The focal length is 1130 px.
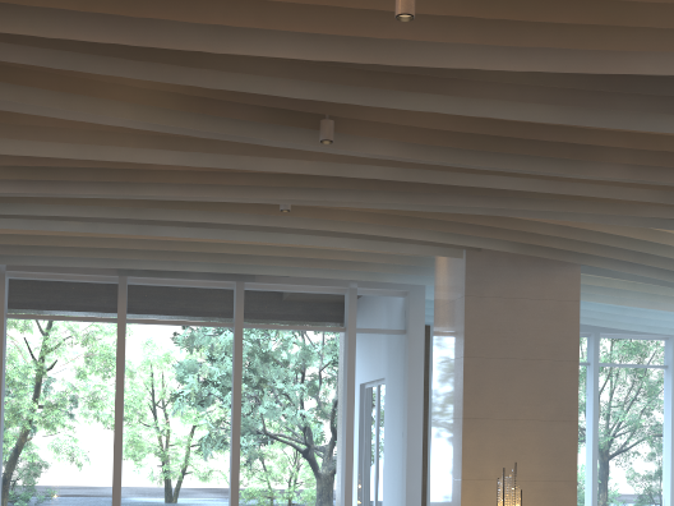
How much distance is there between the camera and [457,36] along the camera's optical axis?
5.81 metres

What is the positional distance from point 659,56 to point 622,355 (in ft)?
43.9

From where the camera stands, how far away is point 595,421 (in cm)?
1818

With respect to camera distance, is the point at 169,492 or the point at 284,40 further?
the point at 169,492

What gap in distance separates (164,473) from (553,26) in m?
8.98

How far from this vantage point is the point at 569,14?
5.74 meters

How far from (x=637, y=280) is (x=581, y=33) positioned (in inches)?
295

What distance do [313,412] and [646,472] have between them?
289 inches

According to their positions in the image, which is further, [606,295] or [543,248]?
[606,295]

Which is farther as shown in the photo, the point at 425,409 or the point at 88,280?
the point at 425,409

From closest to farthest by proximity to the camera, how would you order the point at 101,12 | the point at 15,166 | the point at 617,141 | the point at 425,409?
the point at 101,12 → the point at 617,141 → the point at 15,166 → the point at 425,409

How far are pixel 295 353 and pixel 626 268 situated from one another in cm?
412

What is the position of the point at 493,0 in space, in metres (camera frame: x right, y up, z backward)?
(0.77, 1.22, -5.72)

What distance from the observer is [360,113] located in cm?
746

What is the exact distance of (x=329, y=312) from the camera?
14.0 metres

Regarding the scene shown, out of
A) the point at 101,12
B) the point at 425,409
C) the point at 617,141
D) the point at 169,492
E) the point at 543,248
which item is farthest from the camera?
the point at 425,409

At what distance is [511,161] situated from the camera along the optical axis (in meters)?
7.92

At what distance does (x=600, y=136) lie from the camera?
7.90 m

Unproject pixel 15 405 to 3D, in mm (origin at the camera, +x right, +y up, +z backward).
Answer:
(-3757, -1783, -13220)

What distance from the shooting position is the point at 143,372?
44.4 ft

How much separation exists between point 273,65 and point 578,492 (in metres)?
13.5

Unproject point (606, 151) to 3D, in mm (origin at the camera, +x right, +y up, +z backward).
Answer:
(1882, 698, -8010)

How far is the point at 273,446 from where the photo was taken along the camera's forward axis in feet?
44.8
